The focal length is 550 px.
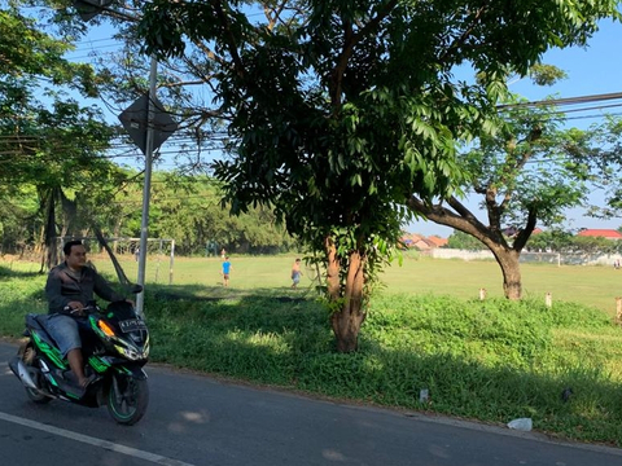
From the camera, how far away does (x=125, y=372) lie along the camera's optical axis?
15.3 ft

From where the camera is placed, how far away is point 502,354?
11.3 m

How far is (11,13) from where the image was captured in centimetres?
1271

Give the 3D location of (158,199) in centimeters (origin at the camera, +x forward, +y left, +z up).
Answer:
(3696, 1007, 219)

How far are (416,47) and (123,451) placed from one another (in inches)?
194

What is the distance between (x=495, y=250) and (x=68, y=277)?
14725 millimetres

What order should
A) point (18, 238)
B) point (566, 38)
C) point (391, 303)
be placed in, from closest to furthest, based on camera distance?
point (566, 38) → point (391, 303) → point (18, 238)

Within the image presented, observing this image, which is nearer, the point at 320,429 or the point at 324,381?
the point at 320,429

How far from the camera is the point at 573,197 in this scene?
50.3 ft

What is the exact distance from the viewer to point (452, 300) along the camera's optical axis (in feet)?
53.4

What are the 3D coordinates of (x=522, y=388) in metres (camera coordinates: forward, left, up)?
(5.86, -2.29, -1.69)

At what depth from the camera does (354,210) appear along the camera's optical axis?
22.3ft

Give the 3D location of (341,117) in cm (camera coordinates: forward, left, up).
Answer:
(621, -35, 131)

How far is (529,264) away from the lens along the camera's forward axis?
52796 millimetres

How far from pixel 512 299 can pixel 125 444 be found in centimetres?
1508

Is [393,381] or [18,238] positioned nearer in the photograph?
[393,381]

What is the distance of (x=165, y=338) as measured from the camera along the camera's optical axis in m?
9.53

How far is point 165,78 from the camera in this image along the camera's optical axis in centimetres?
1102

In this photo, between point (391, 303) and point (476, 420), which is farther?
point (391, 303)

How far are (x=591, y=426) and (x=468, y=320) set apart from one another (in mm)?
7870

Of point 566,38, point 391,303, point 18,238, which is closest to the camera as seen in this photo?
point 566,38

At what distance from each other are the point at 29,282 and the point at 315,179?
48.4 ft

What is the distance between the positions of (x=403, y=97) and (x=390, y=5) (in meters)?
1.03
